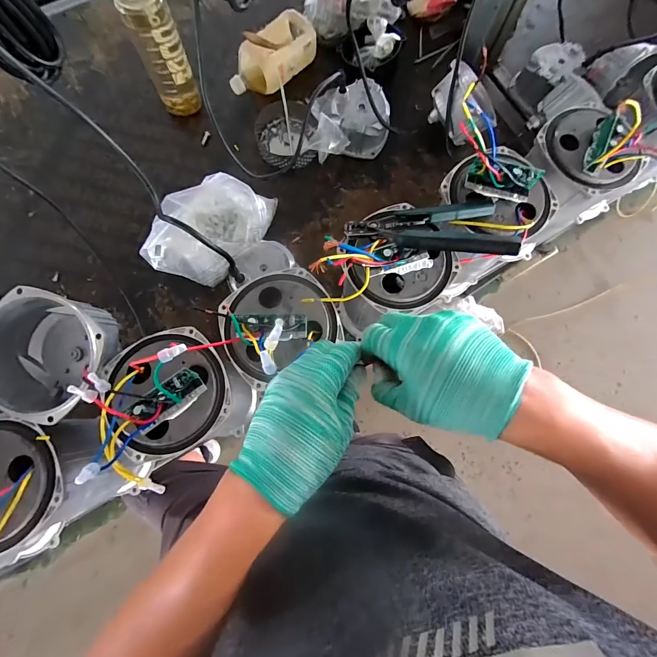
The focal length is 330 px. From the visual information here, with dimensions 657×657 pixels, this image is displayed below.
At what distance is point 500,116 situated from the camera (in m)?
0.74

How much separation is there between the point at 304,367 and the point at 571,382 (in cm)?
171.7

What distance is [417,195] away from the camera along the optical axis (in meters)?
0.70

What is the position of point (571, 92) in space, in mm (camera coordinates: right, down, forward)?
(447, -433, 608)

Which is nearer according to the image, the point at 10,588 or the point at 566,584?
the point at 566,584

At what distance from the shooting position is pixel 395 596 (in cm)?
20.8

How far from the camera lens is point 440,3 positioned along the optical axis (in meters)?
0.75

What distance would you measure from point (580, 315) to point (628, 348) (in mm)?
252

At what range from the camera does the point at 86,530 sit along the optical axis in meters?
1.26

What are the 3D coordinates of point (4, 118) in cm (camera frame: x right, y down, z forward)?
(-70.8, -45.9, 72.2)

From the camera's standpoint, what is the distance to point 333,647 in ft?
0.65

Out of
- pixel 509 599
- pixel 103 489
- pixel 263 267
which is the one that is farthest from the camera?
pixel 263 267

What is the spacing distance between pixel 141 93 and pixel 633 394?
2105 millimetres

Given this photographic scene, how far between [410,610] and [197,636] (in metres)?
0.15

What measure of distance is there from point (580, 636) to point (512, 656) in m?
0.04

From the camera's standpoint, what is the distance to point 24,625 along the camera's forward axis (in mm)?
1219

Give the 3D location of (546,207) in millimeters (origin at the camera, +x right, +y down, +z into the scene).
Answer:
(284, -158, 430)

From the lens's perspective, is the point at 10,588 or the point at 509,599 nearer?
the point at 509,599

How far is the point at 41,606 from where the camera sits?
1223 mm

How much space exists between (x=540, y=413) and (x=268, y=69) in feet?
2.62

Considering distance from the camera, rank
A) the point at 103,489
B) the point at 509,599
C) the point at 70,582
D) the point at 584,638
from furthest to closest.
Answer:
the point at 70,582
the point at 103,489
the point at 509,599
the point at 584,638

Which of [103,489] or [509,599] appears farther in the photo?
[103,489]

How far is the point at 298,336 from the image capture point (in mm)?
376
